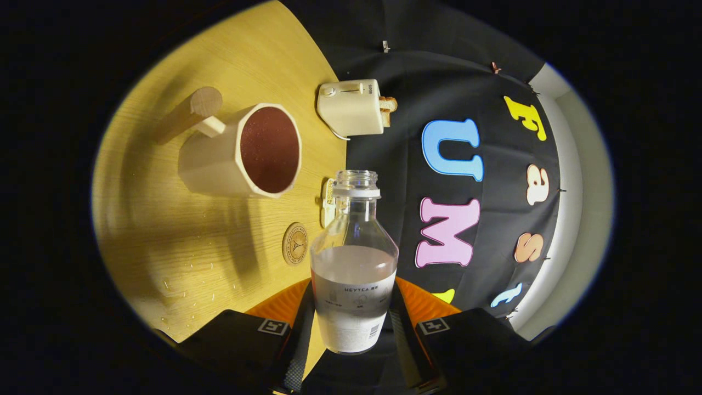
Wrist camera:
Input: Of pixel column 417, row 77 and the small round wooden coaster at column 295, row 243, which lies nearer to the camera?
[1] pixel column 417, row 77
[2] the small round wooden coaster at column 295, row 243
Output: 2
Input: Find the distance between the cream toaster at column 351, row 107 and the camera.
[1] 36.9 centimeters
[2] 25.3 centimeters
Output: 1
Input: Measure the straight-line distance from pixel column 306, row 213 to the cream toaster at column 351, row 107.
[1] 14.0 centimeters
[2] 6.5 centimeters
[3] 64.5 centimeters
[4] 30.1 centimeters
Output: 4
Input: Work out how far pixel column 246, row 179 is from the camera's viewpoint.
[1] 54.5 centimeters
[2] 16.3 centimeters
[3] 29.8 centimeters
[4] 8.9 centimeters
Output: 4
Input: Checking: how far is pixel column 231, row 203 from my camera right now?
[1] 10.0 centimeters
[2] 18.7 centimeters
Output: 2
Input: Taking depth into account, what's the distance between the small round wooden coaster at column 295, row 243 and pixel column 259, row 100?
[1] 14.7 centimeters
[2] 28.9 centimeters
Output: 2
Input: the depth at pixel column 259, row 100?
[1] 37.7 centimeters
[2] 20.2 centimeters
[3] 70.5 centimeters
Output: 2
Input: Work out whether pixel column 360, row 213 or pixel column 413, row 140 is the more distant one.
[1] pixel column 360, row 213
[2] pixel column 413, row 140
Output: 2
